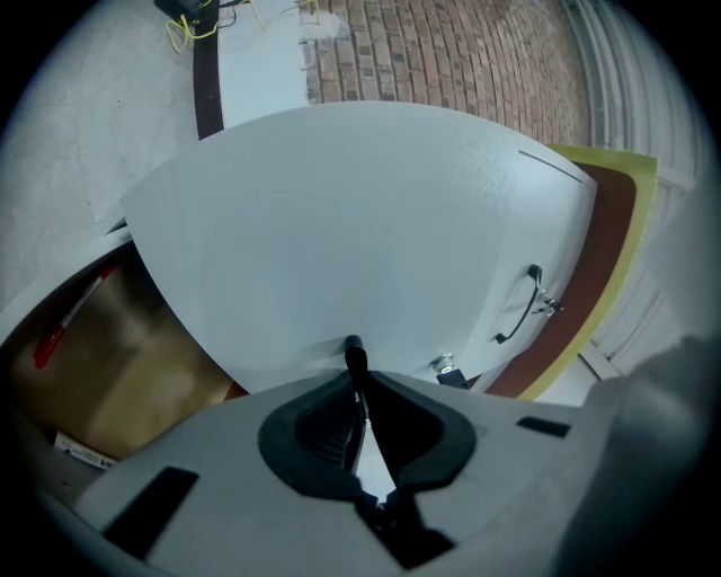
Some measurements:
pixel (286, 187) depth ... 7 cm
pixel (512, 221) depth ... 10 cm
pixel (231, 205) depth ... 7 cm
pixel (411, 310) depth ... 12 cm
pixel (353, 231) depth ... 8 cm
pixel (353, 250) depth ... 9 cm
